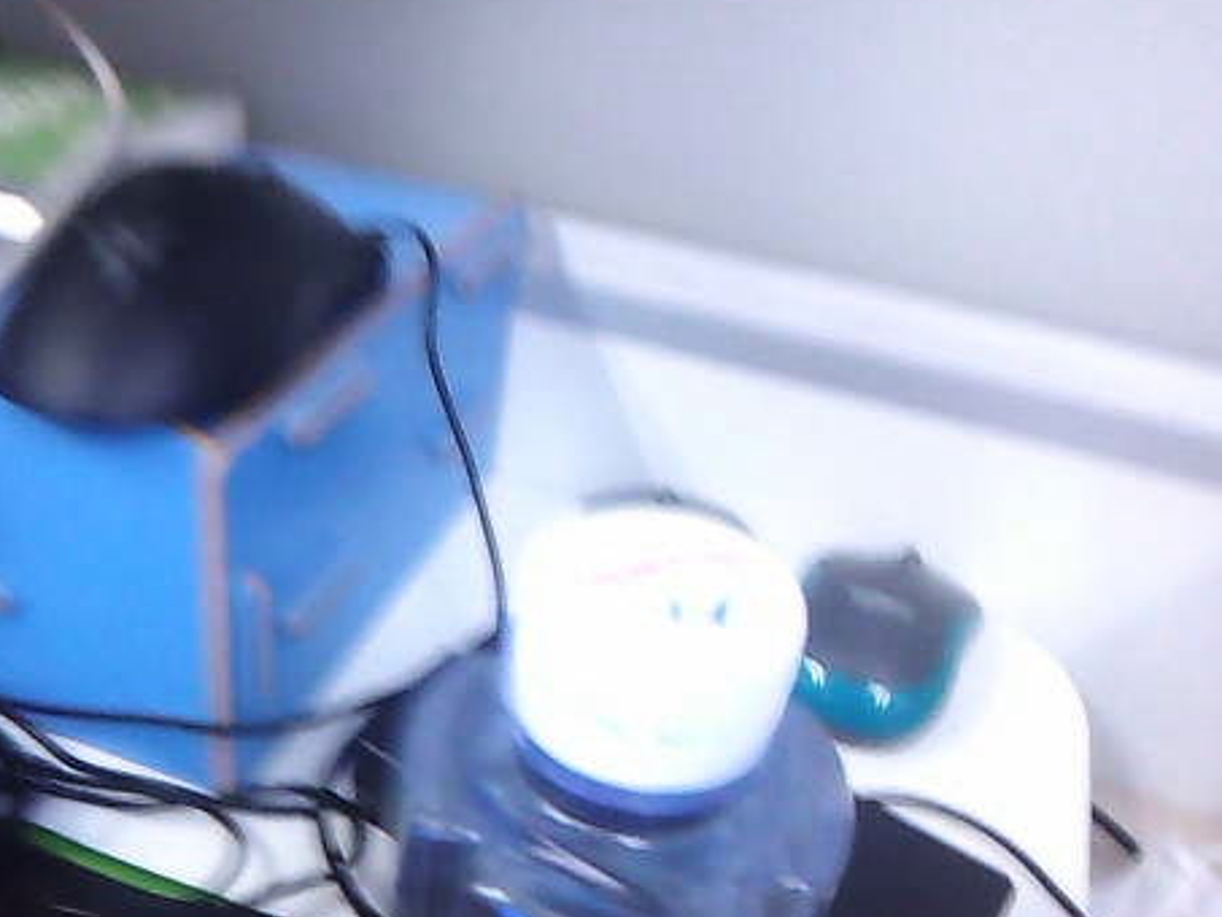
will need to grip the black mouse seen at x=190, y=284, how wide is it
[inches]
2.7

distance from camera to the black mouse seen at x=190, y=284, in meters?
0.294

